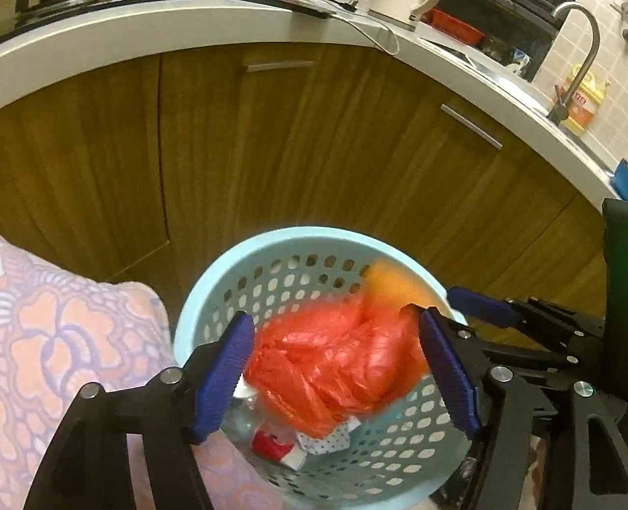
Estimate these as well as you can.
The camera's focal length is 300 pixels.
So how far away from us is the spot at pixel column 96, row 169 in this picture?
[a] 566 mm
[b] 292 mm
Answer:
[b]
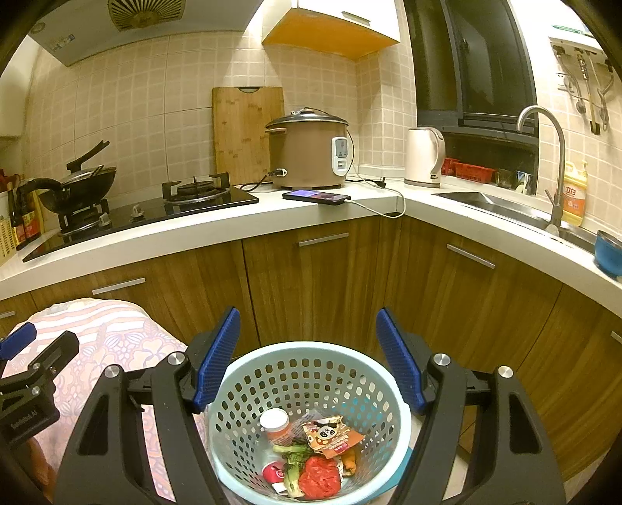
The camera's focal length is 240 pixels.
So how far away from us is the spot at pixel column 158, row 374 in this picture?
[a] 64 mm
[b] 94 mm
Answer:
[a]
